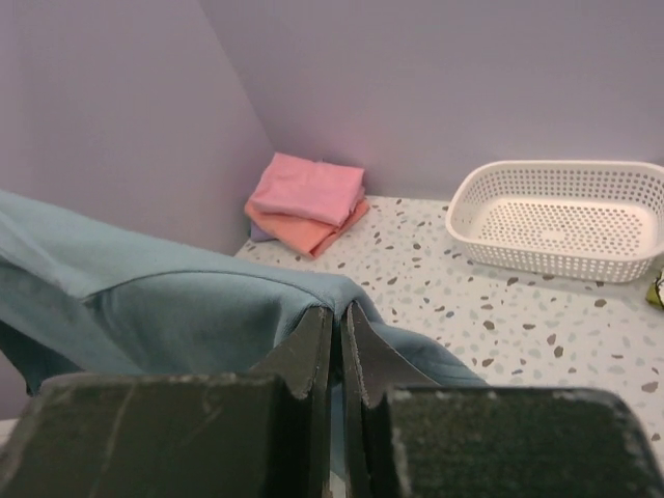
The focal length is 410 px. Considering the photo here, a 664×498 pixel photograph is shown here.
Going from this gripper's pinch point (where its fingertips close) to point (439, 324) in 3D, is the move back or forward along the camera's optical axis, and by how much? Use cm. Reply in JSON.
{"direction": "forward", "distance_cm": 57.9}

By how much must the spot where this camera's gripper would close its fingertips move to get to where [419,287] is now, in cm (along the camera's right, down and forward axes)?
(15.7, 4.6, 65.1)

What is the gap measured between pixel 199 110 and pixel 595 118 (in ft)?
2.809

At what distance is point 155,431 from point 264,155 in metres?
1.217

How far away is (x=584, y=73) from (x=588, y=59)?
0.070 ft

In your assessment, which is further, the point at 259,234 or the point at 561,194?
the point at 259,234

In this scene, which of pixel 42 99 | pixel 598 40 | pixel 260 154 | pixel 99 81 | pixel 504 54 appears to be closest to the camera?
pixel 598 40

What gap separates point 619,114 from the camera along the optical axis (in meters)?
0.668

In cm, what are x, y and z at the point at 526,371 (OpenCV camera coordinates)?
(28.1, 17.6, 61.3)

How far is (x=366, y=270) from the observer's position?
88.7 centimetres

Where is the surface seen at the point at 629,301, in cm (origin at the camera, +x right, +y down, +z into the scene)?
(45.1, 7.2, 63.0)

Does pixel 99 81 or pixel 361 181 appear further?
pixel 361 181

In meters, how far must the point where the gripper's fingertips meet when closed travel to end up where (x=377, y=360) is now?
0.064

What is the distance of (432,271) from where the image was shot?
2.690ft

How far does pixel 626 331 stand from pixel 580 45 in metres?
0.444

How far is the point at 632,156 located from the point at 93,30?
103.7 cm

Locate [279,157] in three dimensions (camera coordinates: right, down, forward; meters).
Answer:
(-0.161, -0.261, 1.085)

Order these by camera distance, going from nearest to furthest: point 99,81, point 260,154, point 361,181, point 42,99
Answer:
point 42,99, point 99,81, point 361,181, point 260,154

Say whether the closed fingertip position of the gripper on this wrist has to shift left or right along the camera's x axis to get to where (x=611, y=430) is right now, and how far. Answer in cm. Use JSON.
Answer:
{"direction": "right", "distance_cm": 2.2}

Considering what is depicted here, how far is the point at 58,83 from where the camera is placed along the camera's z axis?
0.764 metres

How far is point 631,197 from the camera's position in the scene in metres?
0.733

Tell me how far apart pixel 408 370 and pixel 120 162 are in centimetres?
96.4

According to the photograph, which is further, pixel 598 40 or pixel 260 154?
pixel 260 154

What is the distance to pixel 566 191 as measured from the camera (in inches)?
31.43

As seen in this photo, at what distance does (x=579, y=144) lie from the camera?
2.421 feet

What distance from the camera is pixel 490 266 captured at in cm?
77.5

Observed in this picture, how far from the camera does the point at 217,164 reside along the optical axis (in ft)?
3.513
